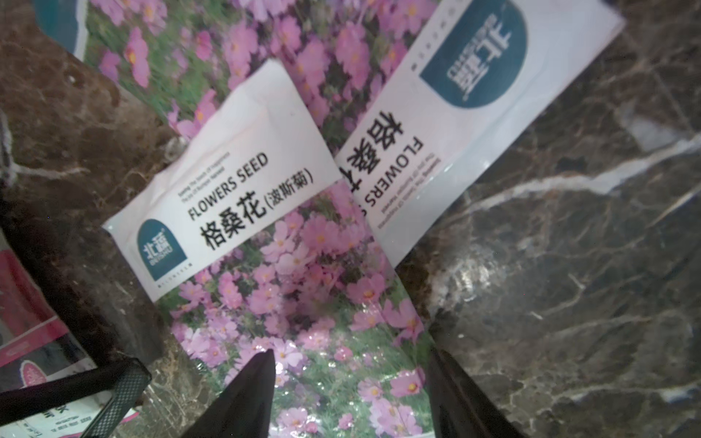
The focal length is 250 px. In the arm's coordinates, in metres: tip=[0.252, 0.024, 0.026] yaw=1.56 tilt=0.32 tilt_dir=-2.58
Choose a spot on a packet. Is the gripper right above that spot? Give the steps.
Packet: at (252, 251)
Where the gripper would land: (352, 345)
Gap right in the picture: about -0.041 m
Gap up in the picture: about 0.039 m
Picture right, in the arm's axes = (cos(yaw), sin(yaw)) = (cos(1.56), sin(1.56)) = (0.011, 1.000)
Picture up, in the arm's axes = (-sin(yaw), cos(yaw)) = (-1.000, 0.011)
Move = gap right * picture right + gap up * picture up = -0.041 * (0.011, 1.000) + 0.039 * (-1.000, 0.011) = (-0.039, -0.041) m
Goal = tip + move = (0.252, 0.024) + (-0.039, -0.041) = (0.213, -0.017) m
Length of the move = sqrt((-0.039)^2 + (-0.041)^2) = 0.057 m
Lined up (within 0.02 m)? 0.057 >= 0.02, so no
